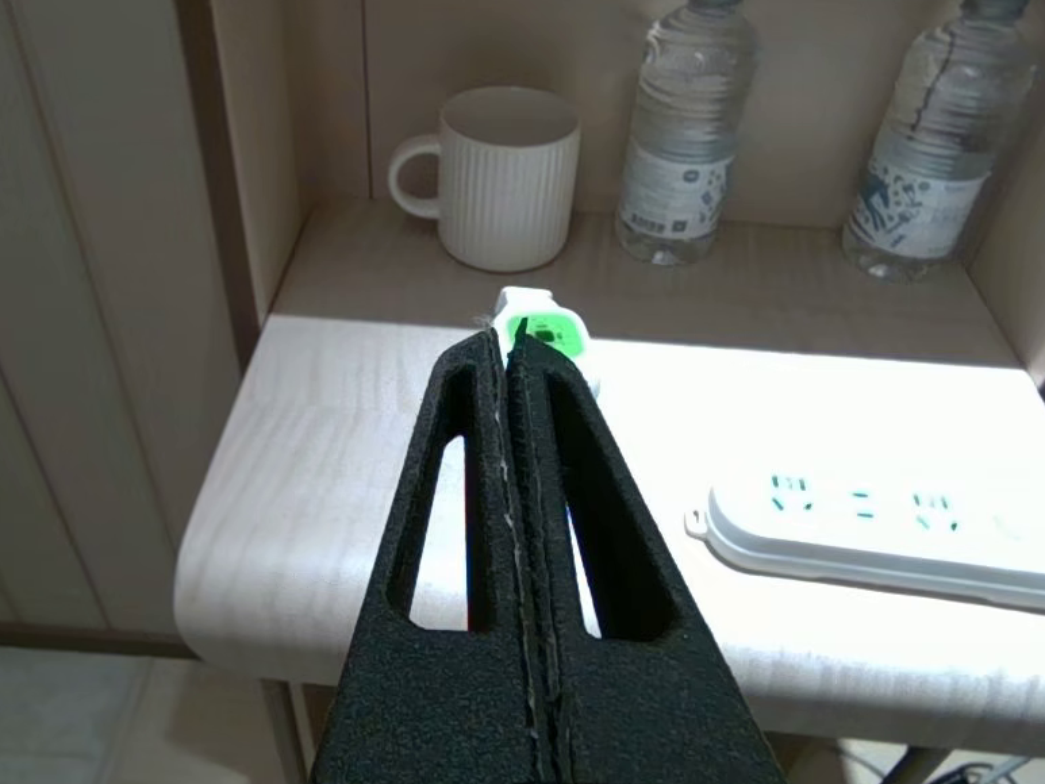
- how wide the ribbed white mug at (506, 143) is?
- ~12.0 cm.
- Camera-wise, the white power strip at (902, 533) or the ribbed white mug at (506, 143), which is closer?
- The white power strip.
